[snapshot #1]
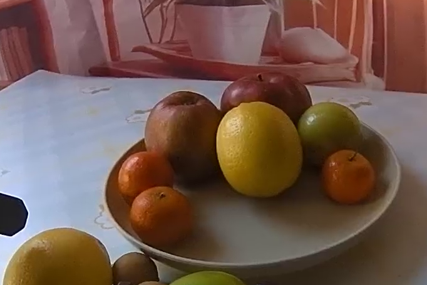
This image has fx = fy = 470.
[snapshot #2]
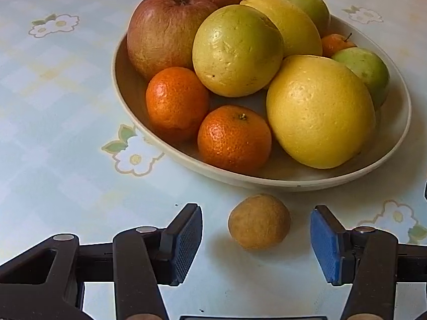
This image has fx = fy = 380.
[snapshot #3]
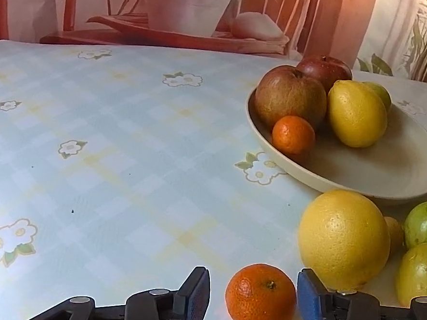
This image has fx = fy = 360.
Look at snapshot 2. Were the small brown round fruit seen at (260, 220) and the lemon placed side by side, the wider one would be the lemon.
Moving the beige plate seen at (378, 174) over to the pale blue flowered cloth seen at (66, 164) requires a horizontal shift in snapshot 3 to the left.
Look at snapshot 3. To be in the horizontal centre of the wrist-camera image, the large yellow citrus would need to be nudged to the left.
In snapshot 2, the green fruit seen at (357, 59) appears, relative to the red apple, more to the right.
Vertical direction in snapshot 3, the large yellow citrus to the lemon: up.
